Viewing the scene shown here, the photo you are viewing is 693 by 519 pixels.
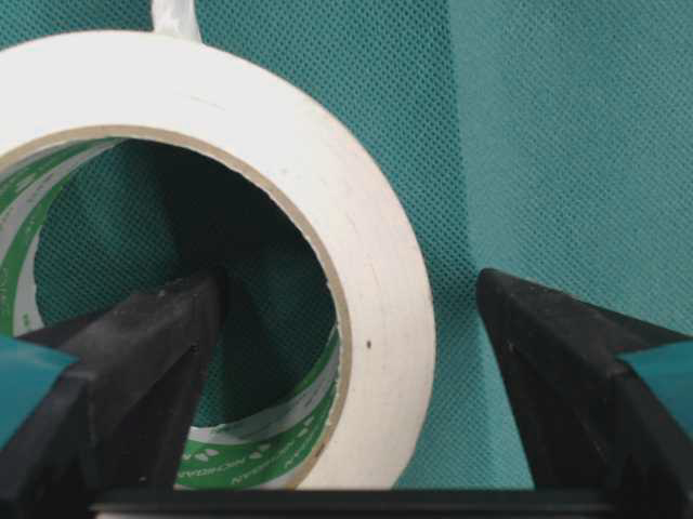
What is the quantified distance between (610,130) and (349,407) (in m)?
0.097

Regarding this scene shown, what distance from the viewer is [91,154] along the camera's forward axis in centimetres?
15.9

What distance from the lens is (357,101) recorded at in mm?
166

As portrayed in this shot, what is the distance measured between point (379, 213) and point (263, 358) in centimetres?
6.9

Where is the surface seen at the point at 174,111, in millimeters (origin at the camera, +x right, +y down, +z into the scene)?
(-27, -24, 116)

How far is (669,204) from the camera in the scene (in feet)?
0.564

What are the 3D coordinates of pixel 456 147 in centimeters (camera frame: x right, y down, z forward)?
(3.0, -2.6, 16.9)

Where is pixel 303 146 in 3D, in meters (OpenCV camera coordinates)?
(-0.005, -0.019, 0.118)

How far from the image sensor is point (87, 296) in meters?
0.172

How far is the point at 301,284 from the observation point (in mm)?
173

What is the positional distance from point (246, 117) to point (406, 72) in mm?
62

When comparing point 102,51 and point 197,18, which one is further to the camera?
point 197,18

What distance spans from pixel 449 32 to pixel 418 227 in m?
0.047

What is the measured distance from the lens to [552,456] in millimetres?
128

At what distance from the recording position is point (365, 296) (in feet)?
0.404

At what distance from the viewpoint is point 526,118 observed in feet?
0.551

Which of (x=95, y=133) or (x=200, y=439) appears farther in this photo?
(x=200, y=439)

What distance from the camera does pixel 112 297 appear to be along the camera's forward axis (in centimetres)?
17.2

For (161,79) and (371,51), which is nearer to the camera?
(161,79)

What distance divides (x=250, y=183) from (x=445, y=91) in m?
0.052

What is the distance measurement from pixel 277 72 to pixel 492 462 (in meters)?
0.114
